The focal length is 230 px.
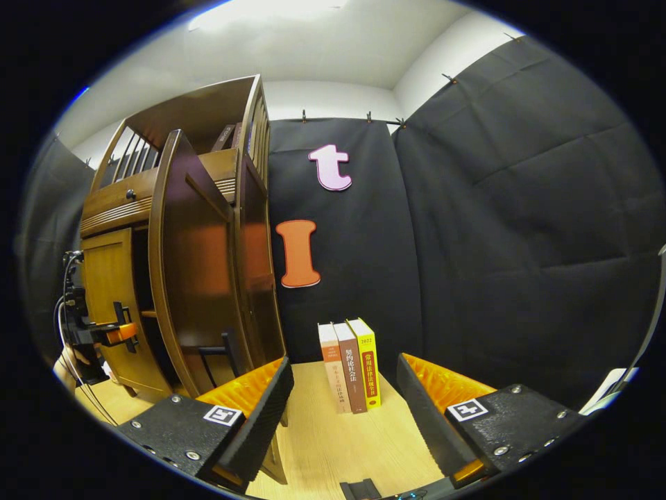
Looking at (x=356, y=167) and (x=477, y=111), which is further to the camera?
(x=356, y=167)

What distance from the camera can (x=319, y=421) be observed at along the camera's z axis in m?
0.417

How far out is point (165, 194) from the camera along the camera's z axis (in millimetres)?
126

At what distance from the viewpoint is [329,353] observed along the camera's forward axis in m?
0.452

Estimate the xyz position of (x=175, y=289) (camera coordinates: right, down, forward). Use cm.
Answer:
(-12.2, 3.4, 13.8)

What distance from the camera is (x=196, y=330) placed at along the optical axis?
0.531 feet

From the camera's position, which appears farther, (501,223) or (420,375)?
(501,223)

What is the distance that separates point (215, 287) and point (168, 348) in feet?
0.492

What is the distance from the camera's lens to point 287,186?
3.140 ft

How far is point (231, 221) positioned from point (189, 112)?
0.698 meters

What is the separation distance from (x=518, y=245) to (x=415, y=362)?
67.0 centimetres

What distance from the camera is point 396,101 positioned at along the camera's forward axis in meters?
1.789

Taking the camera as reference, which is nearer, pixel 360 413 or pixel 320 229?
pixel 360 413

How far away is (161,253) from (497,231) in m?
0.831

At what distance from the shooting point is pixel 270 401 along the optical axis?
89mm

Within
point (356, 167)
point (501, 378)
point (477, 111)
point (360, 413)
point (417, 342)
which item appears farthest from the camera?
point (356, 167)

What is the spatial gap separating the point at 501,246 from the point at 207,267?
31.31 inches

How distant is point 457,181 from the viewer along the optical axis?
764mm

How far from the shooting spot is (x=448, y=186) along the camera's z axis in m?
0.816

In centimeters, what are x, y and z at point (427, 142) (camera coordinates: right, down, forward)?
(46.1, -61.0, 90.5)

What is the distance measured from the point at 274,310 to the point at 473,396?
0.704 meters

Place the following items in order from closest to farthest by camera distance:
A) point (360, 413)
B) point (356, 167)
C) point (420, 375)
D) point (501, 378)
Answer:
point (420, 375), point (360, 413), point (501, 378), point (356, 167)

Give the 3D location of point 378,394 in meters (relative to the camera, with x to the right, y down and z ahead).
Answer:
(0.117, 0.435, 0.462)
